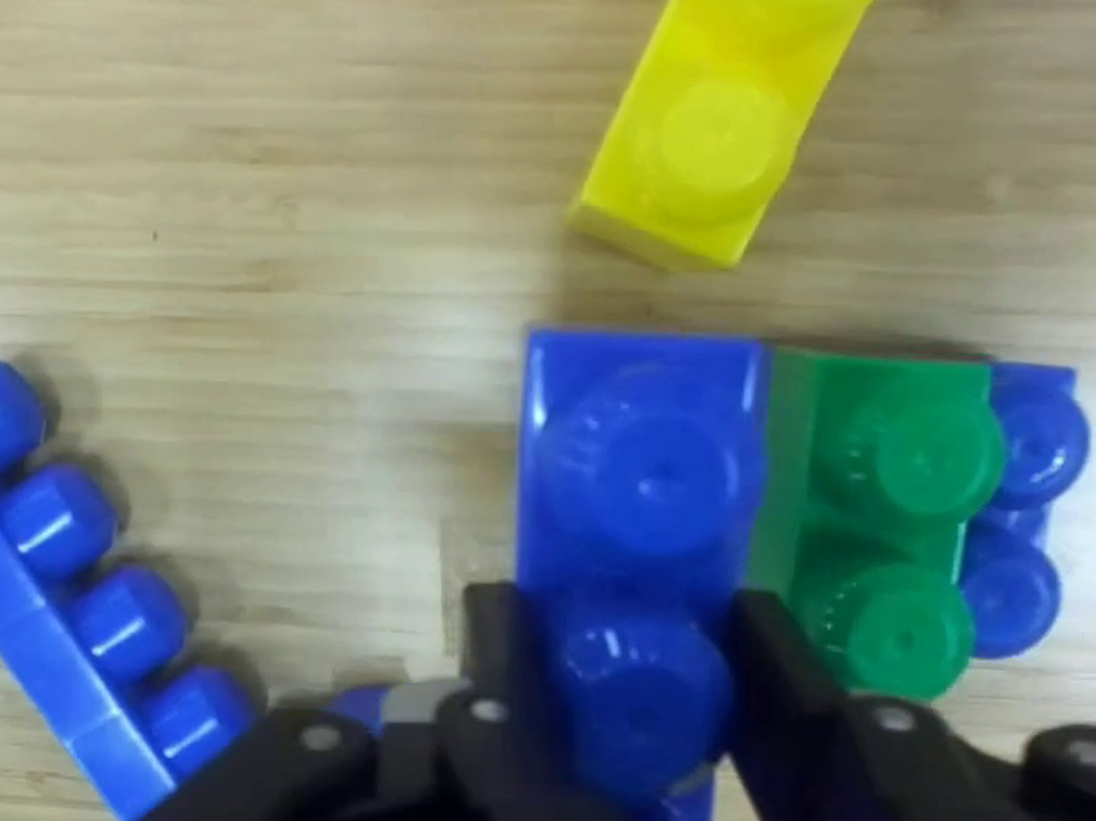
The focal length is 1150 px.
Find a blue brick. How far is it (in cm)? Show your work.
Location: (1011, 584)
Edge pixels: (1001, 657), (1047, 366)
Span in the image = sqrt((1047 - 1001)^2 + (657 - 366)^2) = 295 px
Actual span: about 5.9 cm
Distance = focal length * actual span / span in the image = 1150 * 5.9 / 295 = 23.0 cm
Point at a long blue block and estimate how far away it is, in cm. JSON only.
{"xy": [13, 532], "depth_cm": 28.3}
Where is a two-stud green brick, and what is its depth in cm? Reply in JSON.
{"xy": [886, 443], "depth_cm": 19.6}
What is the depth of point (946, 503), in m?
0.196
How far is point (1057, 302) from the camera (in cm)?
27.6
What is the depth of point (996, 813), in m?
0.102
